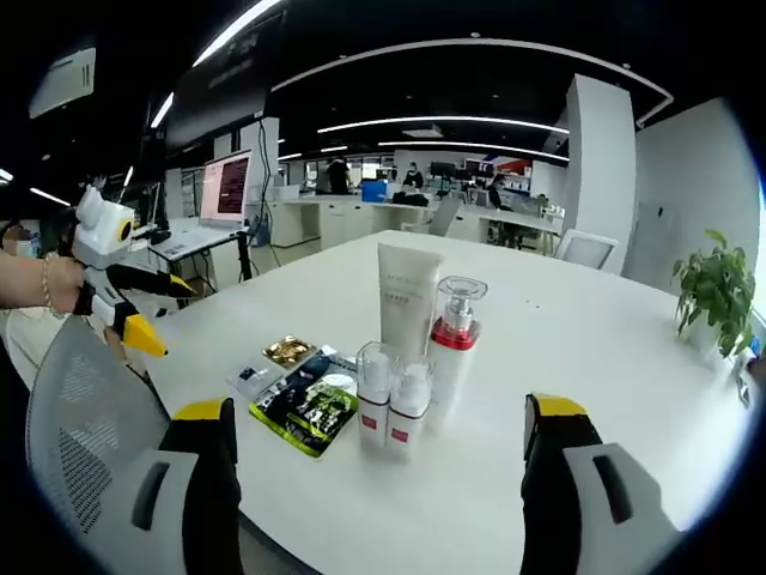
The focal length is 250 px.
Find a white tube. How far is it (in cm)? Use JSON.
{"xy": [408, 270], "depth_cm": 21.4}
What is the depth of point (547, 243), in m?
2.714
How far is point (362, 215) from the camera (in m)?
2.789
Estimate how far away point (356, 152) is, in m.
5.185
